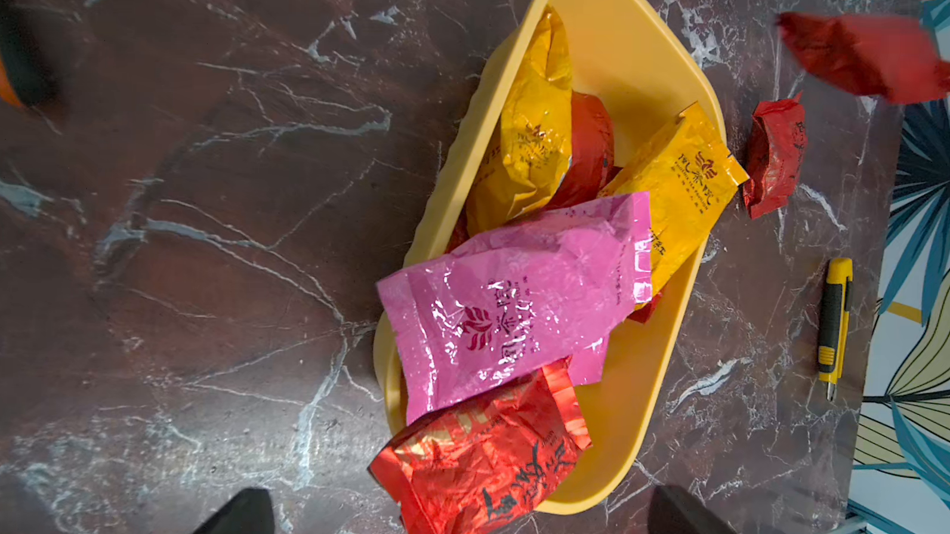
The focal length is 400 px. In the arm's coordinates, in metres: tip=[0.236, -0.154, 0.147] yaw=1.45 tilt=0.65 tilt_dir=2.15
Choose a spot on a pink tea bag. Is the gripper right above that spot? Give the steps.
Pink tea bag: at (513, 305)
Spot straight below the gripper: (331, 362)
Offset right in the picture ≈ 0.046 m
Offset up in the picture ≈ 0.037 m
Picture right, in the arm's axes = (cos(yaw), sin(yaw)) = (cos(1.45), sin(1.45)) = (0.121, 0.993)
Picture up, in the arm's axes = (-sin(yaw), cos(yaw)) = (-0.993, 0.121)
Move = offset right × picture right + offset up × picture up = 0.046 × (0.121, 0.993) + 0.037 × (-0.993, 0.121) = (-0.031, 0.050) m
Target = tip + move = (0.236, -0.154) + (-0.031, 0.050) = (0.205, -0.104) m
Distance to move = √((-0.031)² + 0.050²) = 0.059 m
Lined up (within 0.02 m)? 0.059 ≥ 0.02, so no
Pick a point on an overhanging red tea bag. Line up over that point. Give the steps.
Overhanging red tea bag: at (477, 472)
Spot straight below the gripper: (331, 362)
Offset right in the picture ≈ 0.031 m
Offset up in the picture ≈ -0.021 m
Picture right, in the arm's axes = (cos(yaw), sin(yaw)) = (cos(1.45), sin(1.45)) = (0.121, 0.993)
Picture up, in the arm's axes = (-sin(yaw), cos(yaw)) = (-0.993, 0.121)
Move = offset right × picture right + offset up × picture up = 0.031 × (0.121, 0.993) + (-0.021) × (-0.993, 0.121) = (0.025, 0.028) m
Target = tip + move = (0.236, -0.154) + (0.025, 0.028) = (0.261, -0.126) m
Distance to move = √(0.025² + 0.028²) = 0.038 m
Lined up before the move (within 0.02 m)? 0.038 ≥ 0.02, so no
